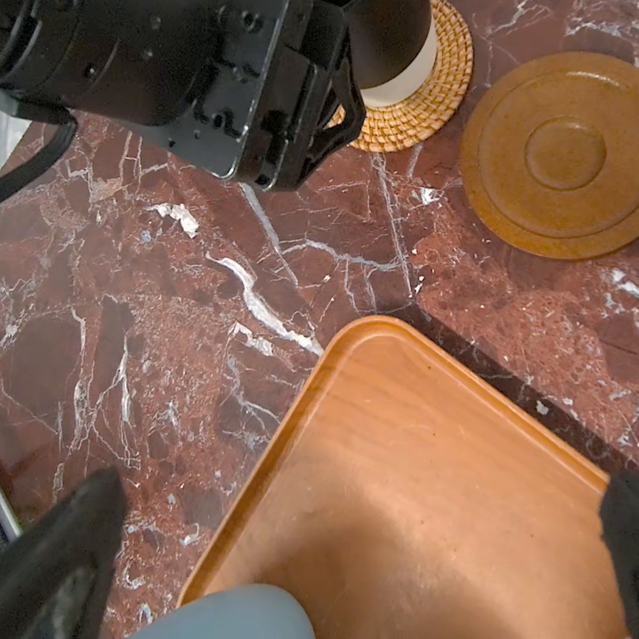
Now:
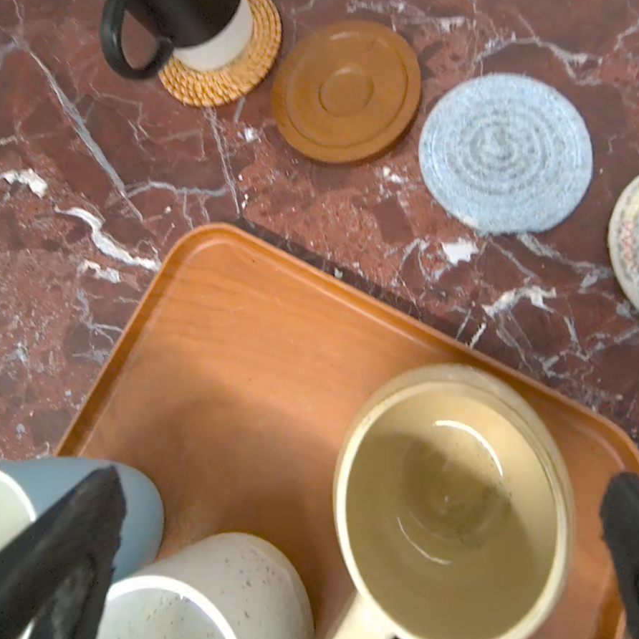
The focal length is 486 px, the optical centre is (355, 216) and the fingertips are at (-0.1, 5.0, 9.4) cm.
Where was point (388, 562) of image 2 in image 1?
out of view
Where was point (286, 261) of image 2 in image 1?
[473, 383]
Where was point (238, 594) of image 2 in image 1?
out of view
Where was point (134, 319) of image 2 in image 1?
[291, 412]
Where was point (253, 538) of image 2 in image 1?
out of view
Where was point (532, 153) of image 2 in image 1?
out of view
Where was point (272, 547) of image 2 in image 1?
out of view
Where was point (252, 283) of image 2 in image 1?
[427, 397]
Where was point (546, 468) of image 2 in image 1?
out of view
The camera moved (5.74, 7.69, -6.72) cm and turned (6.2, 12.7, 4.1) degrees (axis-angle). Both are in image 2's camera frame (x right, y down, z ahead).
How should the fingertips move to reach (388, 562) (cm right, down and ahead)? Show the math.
Match in image 1: out of view, so can't triangulate
Estimated depth: about 19.9 cm
Right of the camera: about 1.4 cm
Down from the camera: about 13.3 cm
Offset = (right, down, depth) - fingertips = (1.4, 13.3, 19.9) - (-0.1, 5.0, 9.4) = (1.5, 8.3, 10.5) cm
If I closed now, would that point be between the fingertips? no
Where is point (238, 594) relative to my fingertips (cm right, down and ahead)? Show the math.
Match in image 1: out of view, so can't triangulate
Estimated depth: about 19.6 cm
Right of the camera: about -4.7 cm
Down from the camera: about 14.3 cm
Offset = (right, down, depth) - fingertips = (-4.7, 14.3, 19.6) - (-0.1, 5.0, 9.4) = (-4.6, 9.3, 10.2) cm
If I closed now, would that point be between the fingertips? no
